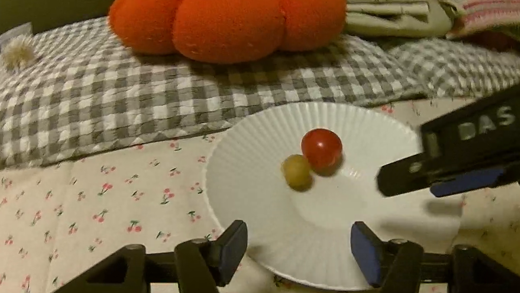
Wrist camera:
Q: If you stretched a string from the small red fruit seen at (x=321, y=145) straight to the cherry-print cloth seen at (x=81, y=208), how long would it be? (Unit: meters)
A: 0.236 m
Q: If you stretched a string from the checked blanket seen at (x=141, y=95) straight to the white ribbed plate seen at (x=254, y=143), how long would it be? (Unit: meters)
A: 0.150 m
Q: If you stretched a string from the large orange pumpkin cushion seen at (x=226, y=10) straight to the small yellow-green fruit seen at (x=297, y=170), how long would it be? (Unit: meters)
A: 0.187 m
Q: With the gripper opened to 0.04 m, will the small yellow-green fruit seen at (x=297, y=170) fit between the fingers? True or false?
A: true
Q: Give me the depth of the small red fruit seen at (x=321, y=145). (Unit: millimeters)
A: 263 mm
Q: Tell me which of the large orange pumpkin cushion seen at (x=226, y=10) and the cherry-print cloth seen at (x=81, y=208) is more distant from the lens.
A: the large orange pumpkin cushion
